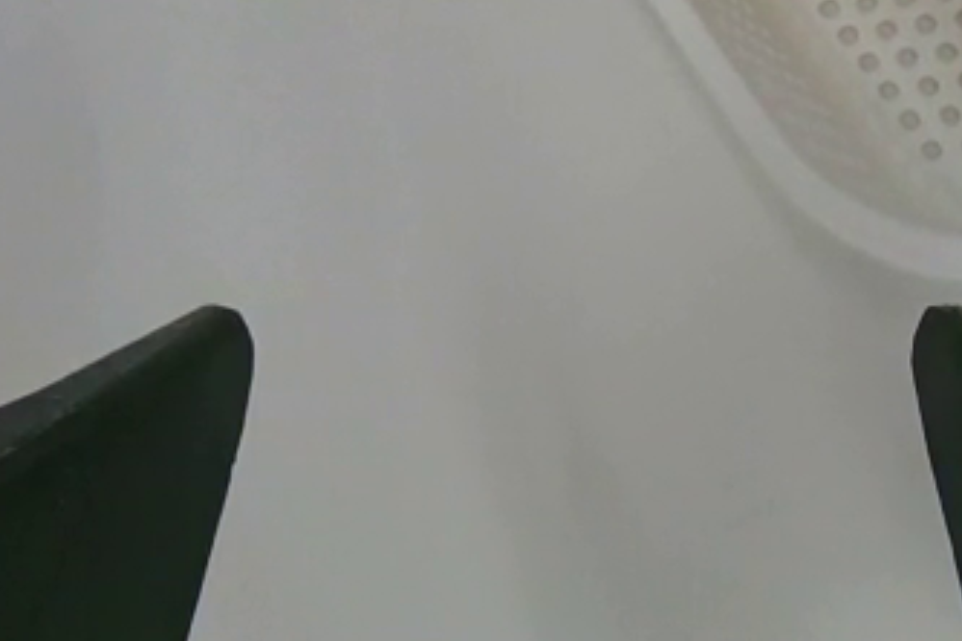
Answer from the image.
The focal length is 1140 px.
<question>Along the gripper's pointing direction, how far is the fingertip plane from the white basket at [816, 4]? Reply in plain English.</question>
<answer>About 20.1 cm, forward only.</answer>
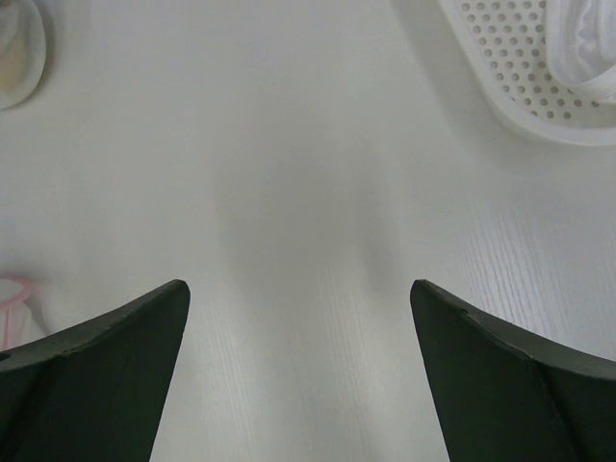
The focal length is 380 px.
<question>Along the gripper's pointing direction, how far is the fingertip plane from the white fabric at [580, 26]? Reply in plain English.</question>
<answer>About 22.7 cm, forward only.</answer>
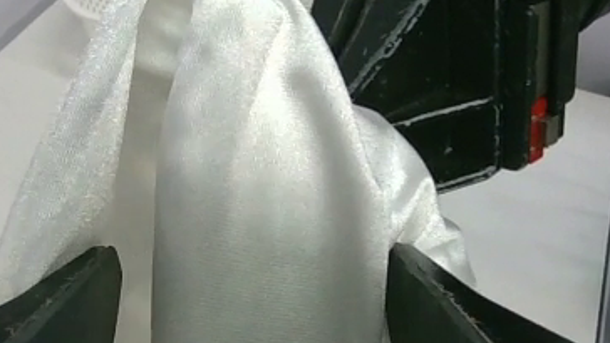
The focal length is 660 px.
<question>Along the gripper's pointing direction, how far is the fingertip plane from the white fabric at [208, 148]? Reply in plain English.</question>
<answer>About 0.9 cm, forward only.</answer>
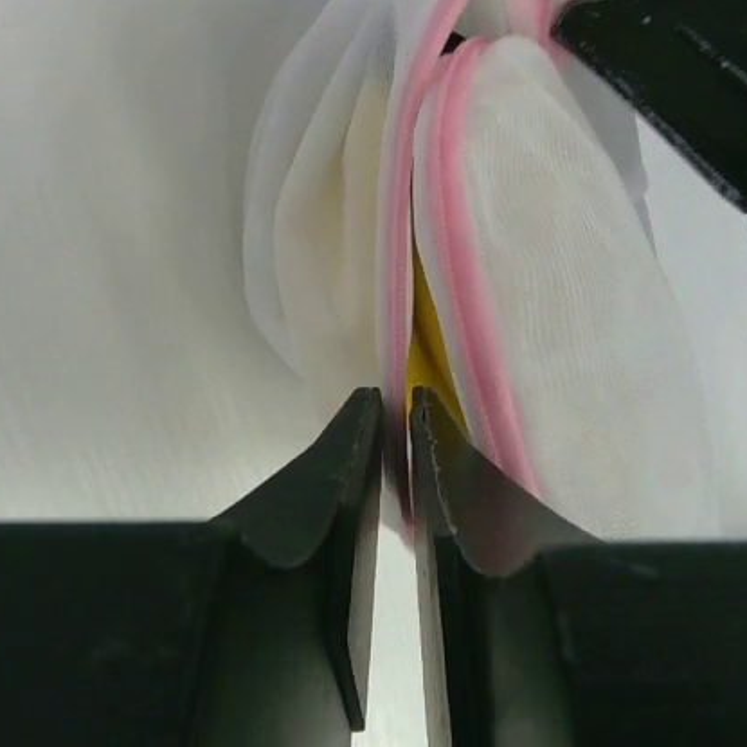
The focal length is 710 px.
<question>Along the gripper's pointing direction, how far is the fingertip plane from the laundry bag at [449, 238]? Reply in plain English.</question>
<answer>About 1.5 cm, forward only.</answer>
